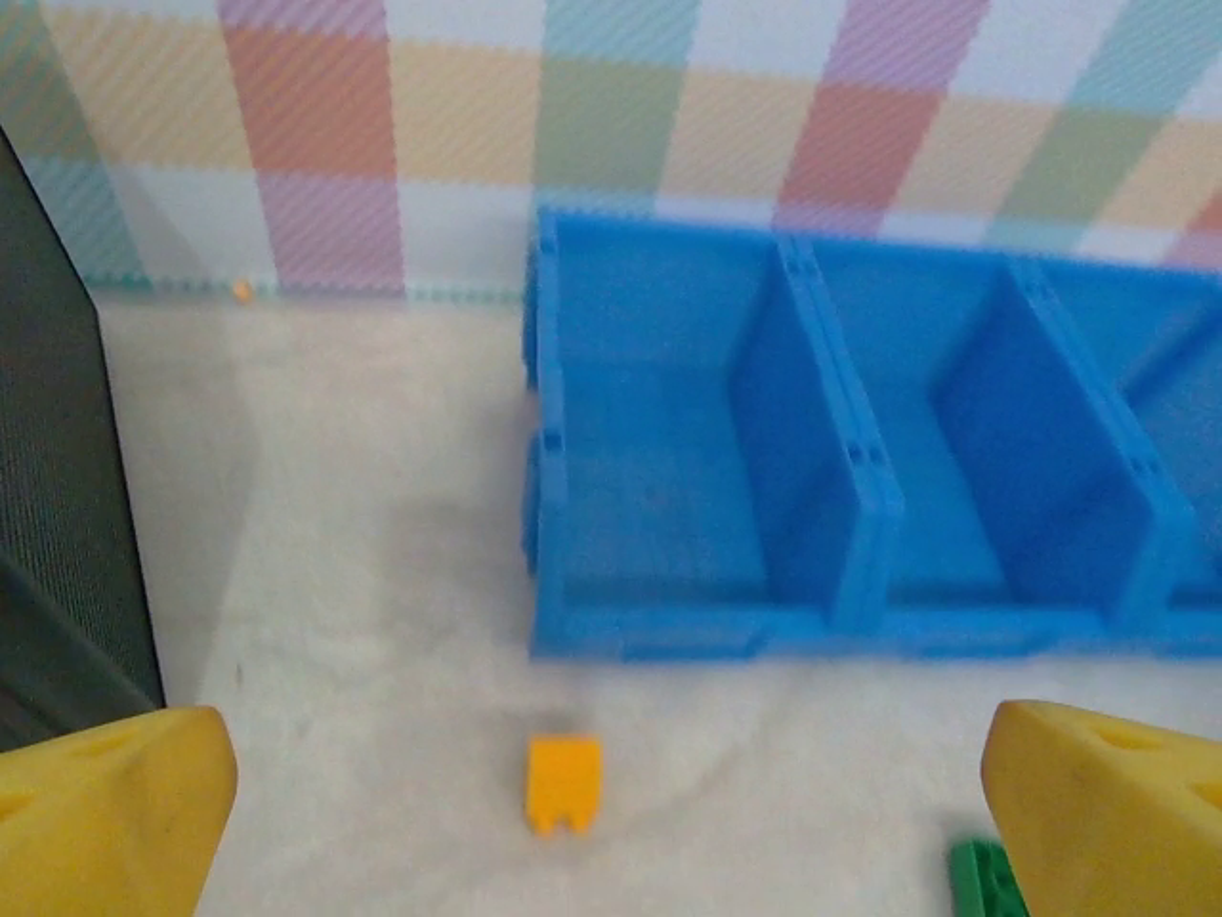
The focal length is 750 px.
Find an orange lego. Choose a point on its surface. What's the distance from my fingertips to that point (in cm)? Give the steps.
Where the fingertips would meet: pixel (606, 744), depth ≈ 9.3 cm
Orange lego: pixel (566, 763), depth ≈ 32.9 cm
Forward = object depth − fingertip depth = 32.9 − 9.3 = 23.6 cm
Right of the fingertips ≈ -1.6 cm
Down from the fingertips ≈ 9.8 cm
Straight-line distance = √(forward² + right² + down²) = √(23.6² + (-1.6)² + 9.8²) = 25.6 cm
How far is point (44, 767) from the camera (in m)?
0.07
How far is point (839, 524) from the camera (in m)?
0.35
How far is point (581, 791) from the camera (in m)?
0.33
